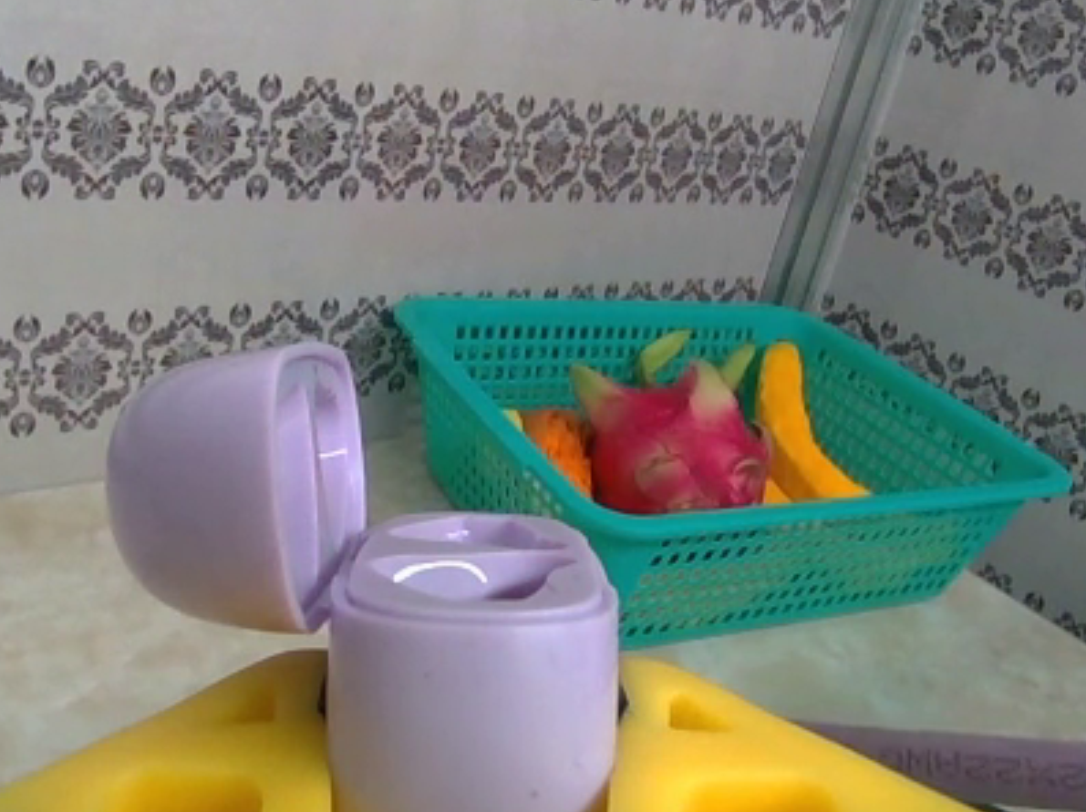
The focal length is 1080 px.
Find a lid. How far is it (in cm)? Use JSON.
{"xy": [236, 466], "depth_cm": 8.1}
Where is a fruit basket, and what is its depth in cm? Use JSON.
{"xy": [734, 561], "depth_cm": 53.9}
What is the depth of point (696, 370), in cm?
62.9
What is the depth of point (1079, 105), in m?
0.720
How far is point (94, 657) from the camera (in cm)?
48.3
